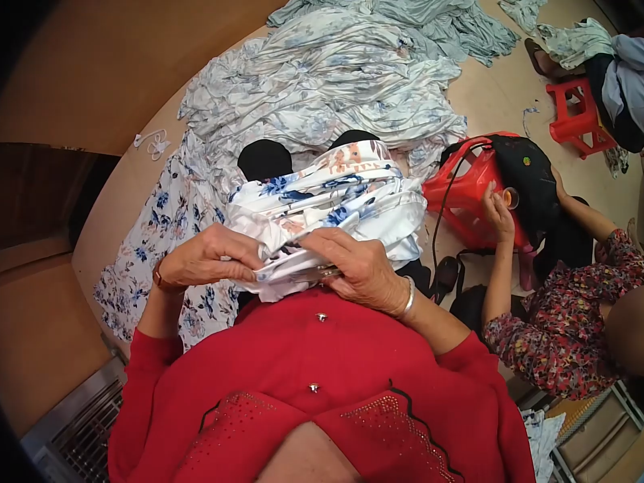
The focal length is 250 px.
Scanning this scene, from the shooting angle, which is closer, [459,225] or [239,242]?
[239,242]

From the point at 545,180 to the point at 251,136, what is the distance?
789 mm

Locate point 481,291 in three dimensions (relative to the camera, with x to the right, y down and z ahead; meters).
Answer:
(0.396, 0.125, 0.515)

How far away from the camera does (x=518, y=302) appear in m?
0.508

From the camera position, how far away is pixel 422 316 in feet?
0.923

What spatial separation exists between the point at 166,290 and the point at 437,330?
1.094 feet

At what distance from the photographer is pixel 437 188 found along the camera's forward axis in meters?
0.690

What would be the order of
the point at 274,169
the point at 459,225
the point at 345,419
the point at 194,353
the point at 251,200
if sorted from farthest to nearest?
1. the point at 459,225
2. the point at 274,169
3. the point at 251,200
4. the point at 194,353
5. the point at 345,419

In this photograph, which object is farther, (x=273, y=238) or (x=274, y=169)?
(x=274, y=169)

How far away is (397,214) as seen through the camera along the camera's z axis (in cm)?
35.4

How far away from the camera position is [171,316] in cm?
25.7

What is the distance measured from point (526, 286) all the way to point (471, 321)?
1.819ft

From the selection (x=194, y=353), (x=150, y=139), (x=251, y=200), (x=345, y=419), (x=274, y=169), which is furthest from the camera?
(x=150, y=139)

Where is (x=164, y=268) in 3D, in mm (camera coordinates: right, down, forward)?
(-170, 28, 226)

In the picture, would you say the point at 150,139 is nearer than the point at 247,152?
No

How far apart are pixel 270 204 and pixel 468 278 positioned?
0.778m

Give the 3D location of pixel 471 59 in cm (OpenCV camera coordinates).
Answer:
(59.3, -77.3, 67.1)

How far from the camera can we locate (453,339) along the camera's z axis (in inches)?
11.12

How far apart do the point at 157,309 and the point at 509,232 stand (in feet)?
2.074

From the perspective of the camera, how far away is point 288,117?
2.109 feet

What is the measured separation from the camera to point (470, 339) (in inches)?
11.27

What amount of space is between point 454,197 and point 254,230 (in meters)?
0.554

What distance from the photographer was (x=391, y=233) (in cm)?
34.7
